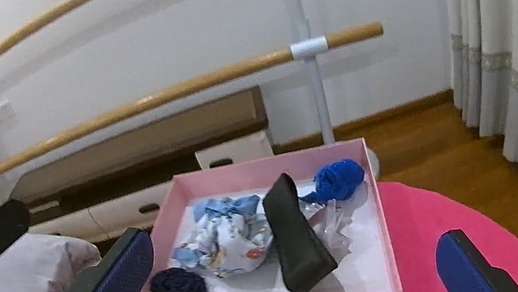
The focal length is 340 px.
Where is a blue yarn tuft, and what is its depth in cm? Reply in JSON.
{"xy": [337, 181], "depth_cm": 39.0}
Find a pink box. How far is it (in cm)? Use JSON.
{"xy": [365, 288], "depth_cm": 31.3}
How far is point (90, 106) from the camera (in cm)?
144.0
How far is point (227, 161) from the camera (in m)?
1.323
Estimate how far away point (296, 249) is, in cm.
33.0
